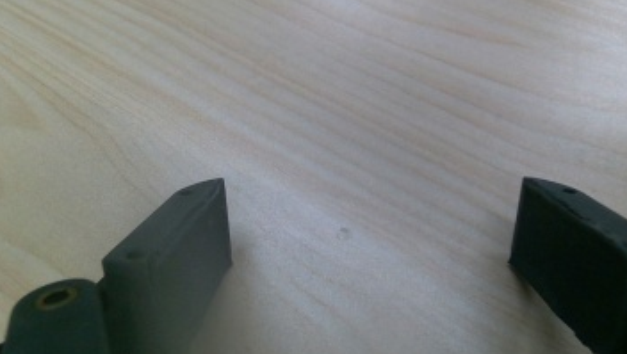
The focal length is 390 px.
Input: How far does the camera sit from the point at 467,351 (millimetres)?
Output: I'd estimate 90 mm.
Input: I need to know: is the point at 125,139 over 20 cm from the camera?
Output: No.
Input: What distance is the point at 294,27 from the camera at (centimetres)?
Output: Approximately 14.8 cm.
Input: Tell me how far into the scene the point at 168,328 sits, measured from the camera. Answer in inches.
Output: Roughly 2.4 in from the viewpoint.
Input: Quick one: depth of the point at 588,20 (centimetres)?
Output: I'd estimate 14.3 cm.
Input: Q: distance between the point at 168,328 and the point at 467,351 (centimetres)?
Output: It's about 6.8 cm.
